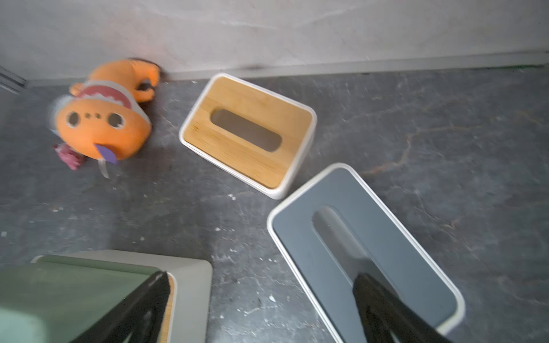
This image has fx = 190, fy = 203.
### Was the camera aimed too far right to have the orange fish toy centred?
Yes

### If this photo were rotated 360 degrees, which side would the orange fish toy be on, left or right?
Left

